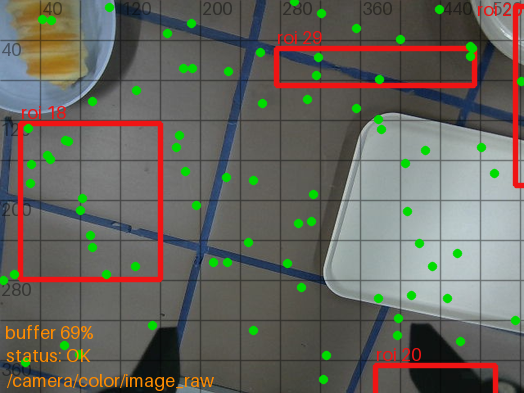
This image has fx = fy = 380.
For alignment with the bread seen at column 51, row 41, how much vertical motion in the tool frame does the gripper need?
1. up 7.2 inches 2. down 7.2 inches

1

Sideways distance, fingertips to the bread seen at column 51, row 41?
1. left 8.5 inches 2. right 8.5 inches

1

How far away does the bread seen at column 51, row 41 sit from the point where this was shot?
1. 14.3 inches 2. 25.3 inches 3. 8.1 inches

1

